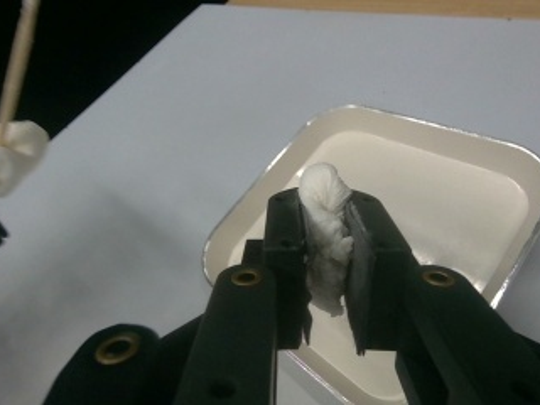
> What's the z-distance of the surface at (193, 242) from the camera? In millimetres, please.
260
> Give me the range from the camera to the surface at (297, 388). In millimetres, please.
175
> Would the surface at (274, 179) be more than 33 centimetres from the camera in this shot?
no
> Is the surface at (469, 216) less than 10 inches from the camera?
yes
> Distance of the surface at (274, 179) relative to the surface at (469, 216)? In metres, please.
0.120
